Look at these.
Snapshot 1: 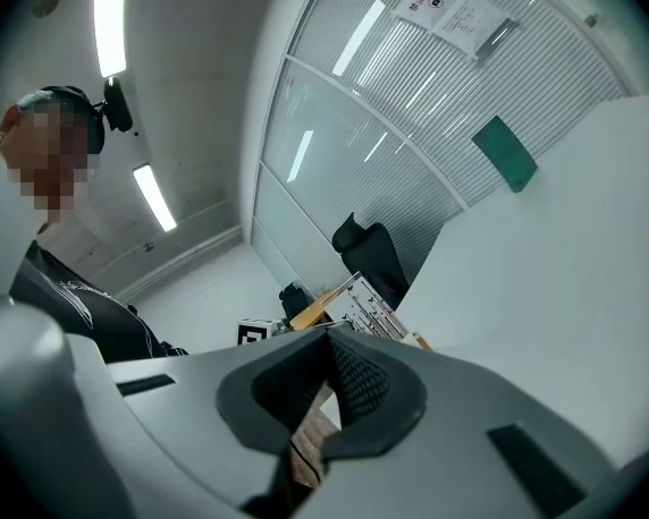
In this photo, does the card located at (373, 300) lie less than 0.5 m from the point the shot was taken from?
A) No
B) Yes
B) Yes
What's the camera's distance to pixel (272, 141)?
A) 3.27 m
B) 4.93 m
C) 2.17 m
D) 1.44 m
D) 1.44 m
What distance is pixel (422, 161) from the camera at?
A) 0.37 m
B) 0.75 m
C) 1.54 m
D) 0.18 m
B) 0.75 m
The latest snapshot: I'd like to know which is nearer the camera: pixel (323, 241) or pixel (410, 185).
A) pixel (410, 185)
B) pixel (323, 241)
A) pixel (410, 185)
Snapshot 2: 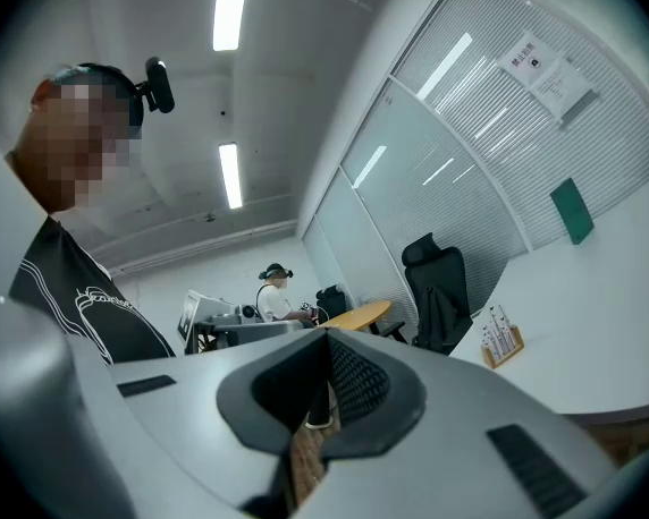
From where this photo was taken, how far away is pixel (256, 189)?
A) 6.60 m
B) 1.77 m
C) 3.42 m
C) 3.42 m
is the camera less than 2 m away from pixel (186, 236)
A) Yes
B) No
B) No
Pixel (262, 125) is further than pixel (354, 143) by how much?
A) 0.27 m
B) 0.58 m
B) 0.58 m
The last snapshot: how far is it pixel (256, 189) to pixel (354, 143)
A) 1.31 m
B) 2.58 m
B) 2.58 m
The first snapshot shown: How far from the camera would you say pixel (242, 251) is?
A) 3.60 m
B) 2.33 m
A) 3.60 m
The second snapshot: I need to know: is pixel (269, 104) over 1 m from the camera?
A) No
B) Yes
B) Yes
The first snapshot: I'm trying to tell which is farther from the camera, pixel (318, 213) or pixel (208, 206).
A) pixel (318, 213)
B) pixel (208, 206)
B) pixel (208, 206)
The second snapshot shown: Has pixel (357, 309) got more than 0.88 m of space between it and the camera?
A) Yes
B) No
A) Yes
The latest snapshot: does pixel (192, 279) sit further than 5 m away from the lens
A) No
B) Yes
A) No
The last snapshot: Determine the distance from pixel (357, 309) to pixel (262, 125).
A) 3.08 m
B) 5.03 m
A) 3.08 m
